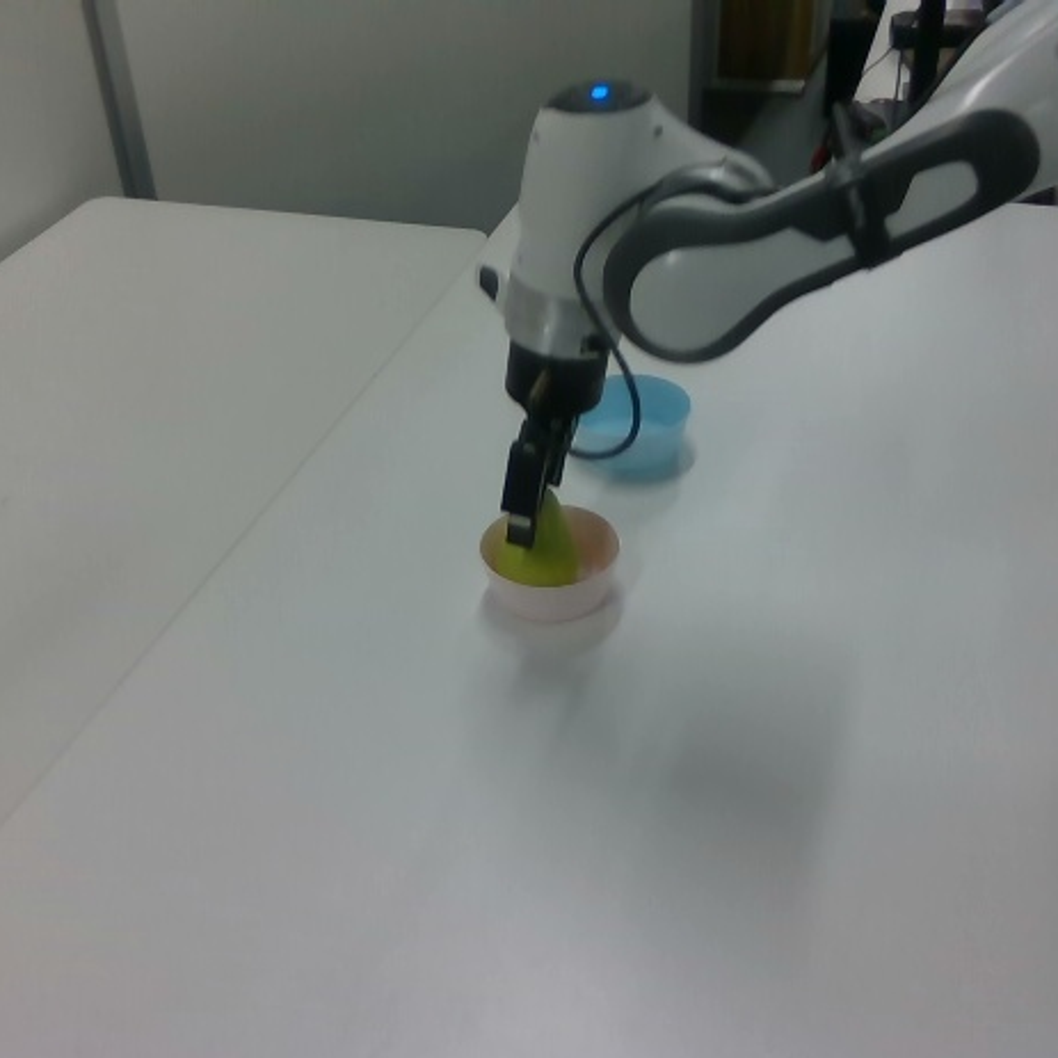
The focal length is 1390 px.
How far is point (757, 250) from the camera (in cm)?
82.4
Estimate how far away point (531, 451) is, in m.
1.012
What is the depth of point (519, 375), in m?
1.015
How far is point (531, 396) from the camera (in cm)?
101.7
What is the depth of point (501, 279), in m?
1.006
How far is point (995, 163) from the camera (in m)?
0.781
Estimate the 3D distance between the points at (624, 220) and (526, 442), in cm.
18.5
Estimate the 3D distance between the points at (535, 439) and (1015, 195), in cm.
37.1
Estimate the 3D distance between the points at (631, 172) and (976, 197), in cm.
22.0
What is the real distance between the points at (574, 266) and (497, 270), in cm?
9.1
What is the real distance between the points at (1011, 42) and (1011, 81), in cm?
2.8
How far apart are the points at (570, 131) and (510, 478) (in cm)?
25.4
